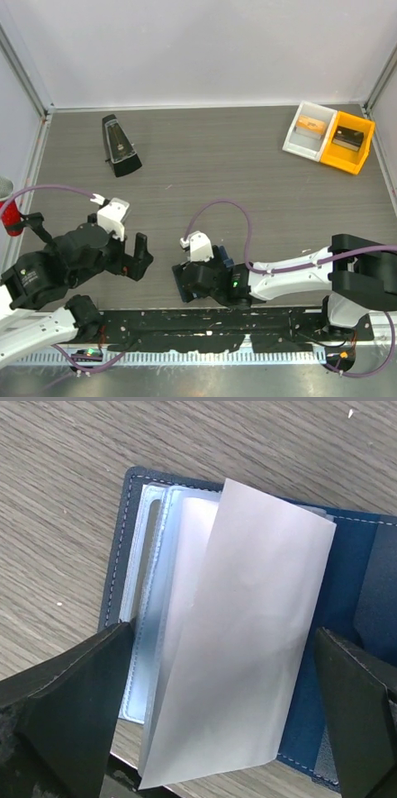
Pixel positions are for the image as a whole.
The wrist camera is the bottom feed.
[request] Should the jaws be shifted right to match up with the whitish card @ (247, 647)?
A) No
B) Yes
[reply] B) Yes
